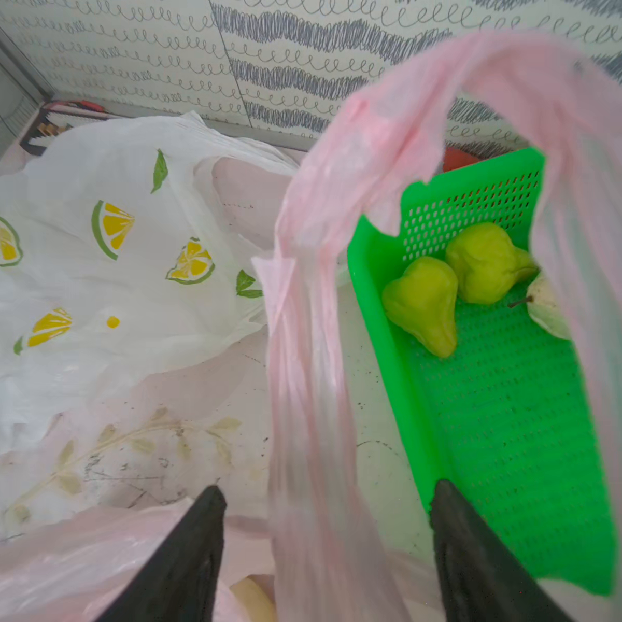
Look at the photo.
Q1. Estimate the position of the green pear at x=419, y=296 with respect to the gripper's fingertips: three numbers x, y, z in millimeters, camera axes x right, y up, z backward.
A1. (86, 57, -219)

